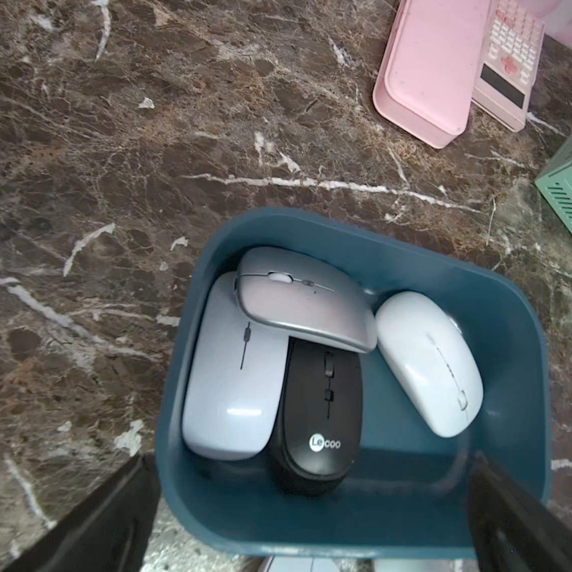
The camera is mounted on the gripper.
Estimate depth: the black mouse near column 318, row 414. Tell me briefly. 0.213 metres, roughly.
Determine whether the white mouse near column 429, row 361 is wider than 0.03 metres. Yep
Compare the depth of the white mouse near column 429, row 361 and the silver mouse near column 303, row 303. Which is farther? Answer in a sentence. The more distant is the white mouse.
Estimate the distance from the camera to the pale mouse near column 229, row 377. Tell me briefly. Estimated at 0.203 metres.
